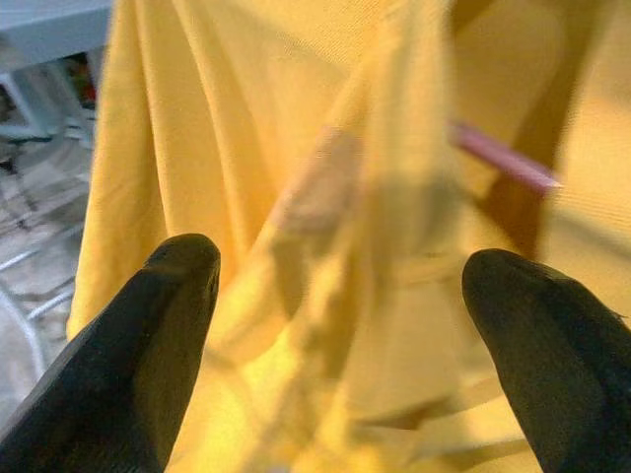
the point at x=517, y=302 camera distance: 8.2 centimetres
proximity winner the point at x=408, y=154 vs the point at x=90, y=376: The point at x=90, y=376
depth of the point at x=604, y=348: 6.3 centimetres
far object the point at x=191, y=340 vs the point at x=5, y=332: The point at x=5, y=332
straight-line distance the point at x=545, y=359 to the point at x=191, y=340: 6.8 centimetres
